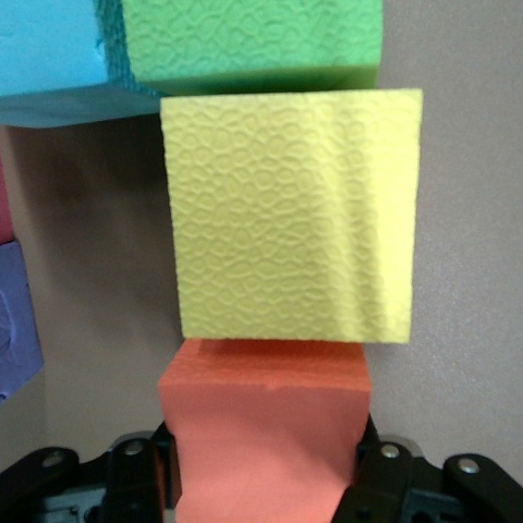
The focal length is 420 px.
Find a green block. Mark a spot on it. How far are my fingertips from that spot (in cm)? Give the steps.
Where the fingertips would meet: at (274, 425), depth ≈ 16.4 cm
Green block: at (248, 37), depth ≈ 9.4 cm
Ahead = object depth - fingertip depth = 9.4 - 16.4 = -7.0 cm
Right of the fingertips ≈ -0.1 cm
Down from the fingertips ≈ -11.3 cm
Straight-line distance = sqrt(ahead^2 + right^2 + down^2) = sqrt((-7.0)^2 + (-0.1)^2 + (-11.3)^2) = 13.3 cm
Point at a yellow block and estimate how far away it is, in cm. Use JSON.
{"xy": [292, 213], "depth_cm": 10.0}
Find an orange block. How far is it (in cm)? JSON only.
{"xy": [266, 426], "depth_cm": 11.8}
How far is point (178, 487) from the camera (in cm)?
13.0
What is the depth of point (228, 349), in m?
0.130
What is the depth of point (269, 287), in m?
0.106
